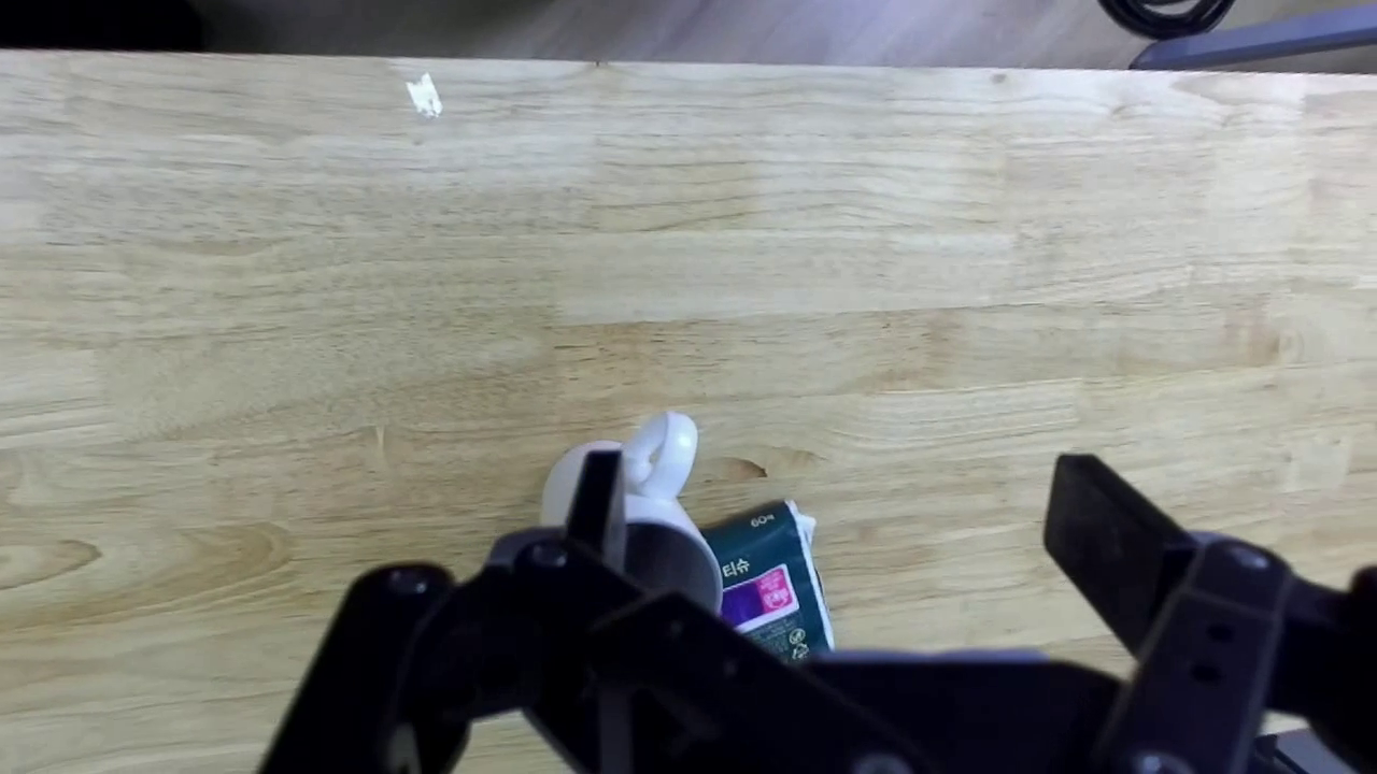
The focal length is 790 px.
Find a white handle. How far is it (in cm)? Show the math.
Position in the image: (657, 479)
Opposite edges: (646, 495), (670, 411)
Span in the image = √((670 - 646)² + (495 - 411)²) = 87 px
Real span ≈ 4.1 cm
Depth = focal length · real span / span in the image = 790 · 4.1 / 87 = 37.2 cm
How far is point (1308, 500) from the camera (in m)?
0.601
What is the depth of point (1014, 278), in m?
0.496
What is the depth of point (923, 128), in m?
0.457
